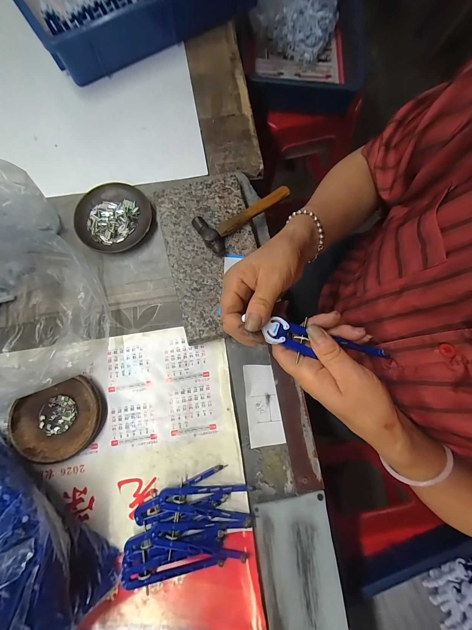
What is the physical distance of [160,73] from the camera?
1.570 feet

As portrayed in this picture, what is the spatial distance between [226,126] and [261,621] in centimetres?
72.8

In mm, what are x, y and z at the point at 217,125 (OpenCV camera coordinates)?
(-33, -344, 456)

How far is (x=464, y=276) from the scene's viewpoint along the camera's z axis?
0.19m

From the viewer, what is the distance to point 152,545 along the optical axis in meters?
0.30

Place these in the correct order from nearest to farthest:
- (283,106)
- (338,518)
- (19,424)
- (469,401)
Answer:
(469,401) < (19,424) < (338,518) < (283,106)

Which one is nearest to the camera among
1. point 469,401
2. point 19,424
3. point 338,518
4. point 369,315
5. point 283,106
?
point 469,401

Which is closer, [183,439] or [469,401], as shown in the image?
[469,401]

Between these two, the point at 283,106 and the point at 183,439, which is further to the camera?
the point at 283,106

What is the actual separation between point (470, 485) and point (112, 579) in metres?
0.41

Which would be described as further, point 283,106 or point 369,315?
point 283,106

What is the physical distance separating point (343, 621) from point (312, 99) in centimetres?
93.0

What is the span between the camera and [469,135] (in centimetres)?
19.7

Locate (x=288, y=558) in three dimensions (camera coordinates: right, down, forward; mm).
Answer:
(66, 302, 311)

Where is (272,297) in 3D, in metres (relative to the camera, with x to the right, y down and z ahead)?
(0.034, -0.016, 0.229)

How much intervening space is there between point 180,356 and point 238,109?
46.1 centimetres

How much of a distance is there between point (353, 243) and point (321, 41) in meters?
0.60

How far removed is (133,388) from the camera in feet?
1.17

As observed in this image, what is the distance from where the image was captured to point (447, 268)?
205 millimetres

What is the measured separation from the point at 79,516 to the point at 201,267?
0.36 m

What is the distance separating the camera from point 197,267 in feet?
1.21

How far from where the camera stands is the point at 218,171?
1.410 feet

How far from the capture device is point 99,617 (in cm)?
30.3
